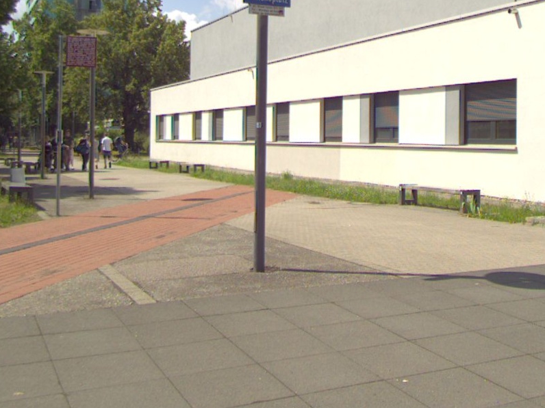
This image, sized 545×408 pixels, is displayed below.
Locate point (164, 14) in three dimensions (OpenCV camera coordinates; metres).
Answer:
(-10.67, -18.03, 65.36)

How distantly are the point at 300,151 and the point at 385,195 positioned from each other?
8708 millimetres

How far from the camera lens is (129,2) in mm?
60929

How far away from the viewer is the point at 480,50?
15973 mm

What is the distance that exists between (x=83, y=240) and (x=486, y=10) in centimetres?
1122

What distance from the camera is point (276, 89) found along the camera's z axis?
86.5 ft

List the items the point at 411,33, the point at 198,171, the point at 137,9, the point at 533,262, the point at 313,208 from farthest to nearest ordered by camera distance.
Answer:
the point at 137,9
the point at 198,171
the point at 411,33
the point at 313,208
the point at 533,262

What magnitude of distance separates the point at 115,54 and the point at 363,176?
44327 mm

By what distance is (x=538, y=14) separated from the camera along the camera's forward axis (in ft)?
46.8

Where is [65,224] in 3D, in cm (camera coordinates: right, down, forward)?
(-329, 30, 1093)

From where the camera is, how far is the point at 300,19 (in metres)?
29.0

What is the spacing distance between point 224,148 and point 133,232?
71.4ft

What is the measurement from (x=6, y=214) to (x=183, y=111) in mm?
26348

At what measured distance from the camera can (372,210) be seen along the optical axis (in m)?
13.6

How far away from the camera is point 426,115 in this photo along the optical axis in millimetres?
18166

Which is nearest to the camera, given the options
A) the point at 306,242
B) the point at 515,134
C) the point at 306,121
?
the point at 306,242

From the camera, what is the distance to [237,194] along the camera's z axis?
17015 mm

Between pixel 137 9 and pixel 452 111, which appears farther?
pixel 137 9

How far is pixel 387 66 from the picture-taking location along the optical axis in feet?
64.0

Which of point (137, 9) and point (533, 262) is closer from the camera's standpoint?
point (533, 262)

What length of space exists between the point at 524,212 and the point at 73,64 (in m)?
8.77

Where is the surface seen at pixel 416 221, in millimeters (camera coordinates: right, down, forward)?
(2440, 275, 11401)

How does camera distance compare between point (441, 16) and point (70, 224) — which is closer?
point (70, 224)
